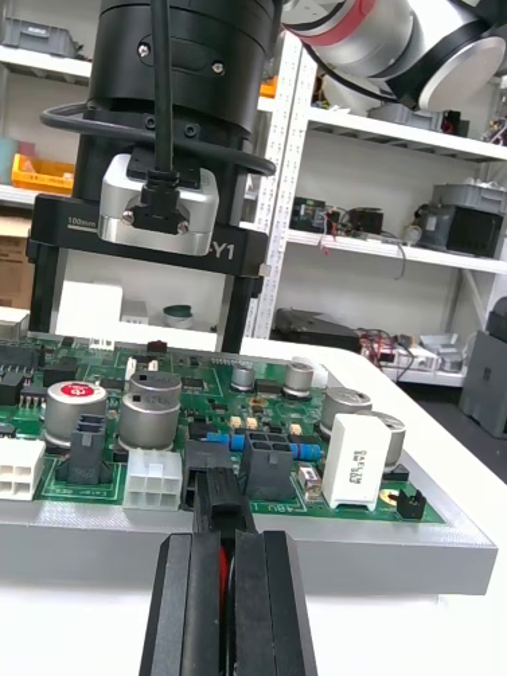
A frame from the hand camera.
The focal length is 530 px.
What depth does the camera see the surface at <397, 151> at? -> I'd estimate 291.4 cm.
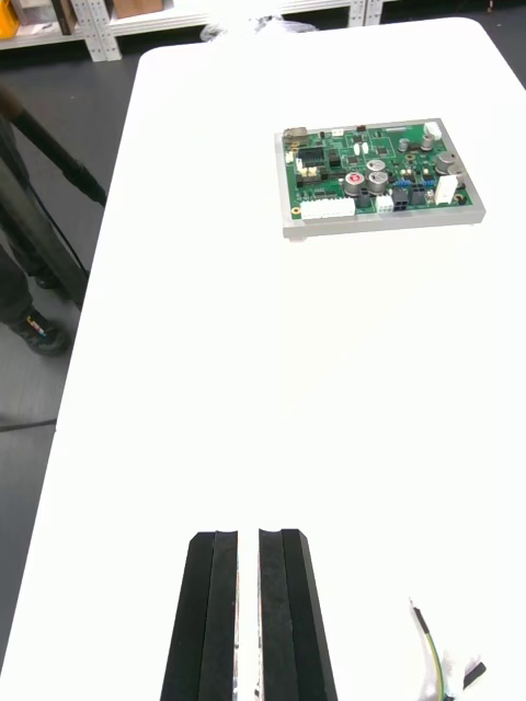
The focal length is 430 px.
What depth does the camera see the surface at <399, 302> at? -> I'd estimate 55.8 cm.
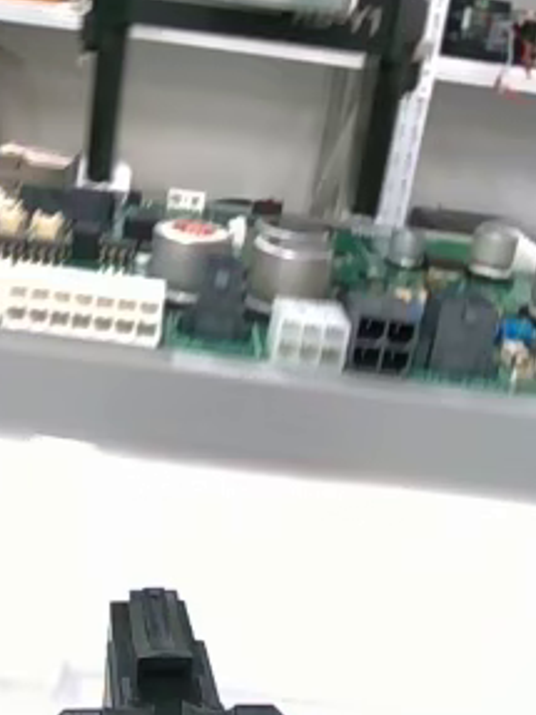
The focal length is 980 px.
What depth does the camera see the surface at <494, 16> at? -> I'd estimate 250.8 cm.
